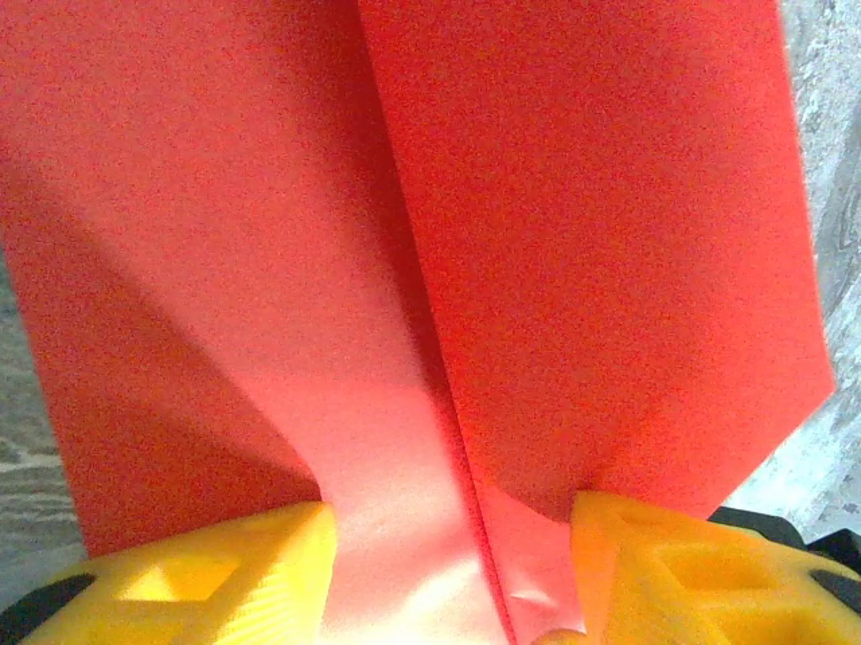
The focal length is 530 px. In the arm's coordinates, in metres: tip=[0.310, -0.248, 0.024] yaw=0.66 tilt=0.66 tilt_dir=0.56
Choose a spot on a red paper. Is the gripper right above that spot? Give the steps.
Red paper: pixel (567, 242)
Spot straight below the gripper: (435, 511)
Gap right in the picture ~ 0.017 m
Gap up in the picture ~ 0.050 m
Picture right, in the arm's axes = (cos(yaw), sin(yaw)) = (cos(0.66), sin(0.66)) = (0.790, 0.613)
Picture up, in the arm's axes = (-sin(yaw), cos(yaw)) = (-0.613, 0.790)
Move = gap right * picture right + gap up * picture up = 0.017 * (0.790, 0.613) + 0.050 * (-0.613, 0.790) = (-0.017, 0.050) m
Target = tip + move = (0.310, -0.248) + (-0.017, 0.050) = (0.293, -0.198) m
Distance to move = sqrt((-0.017)**2 + 0.050**2) = 0.053 m
Lined up (within 0.02 m)? 0.053 >= 0.02, so no
